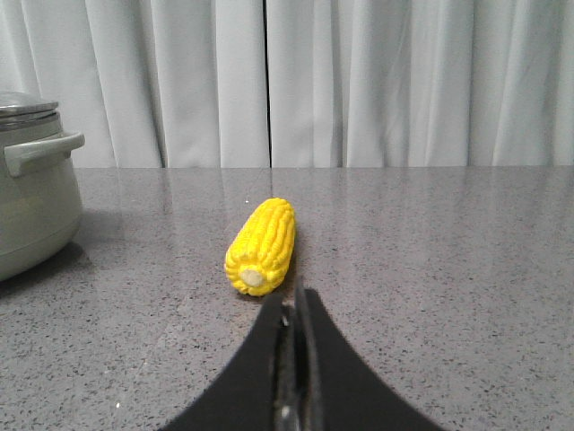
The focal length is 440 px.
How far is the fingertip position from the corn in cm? 23.6
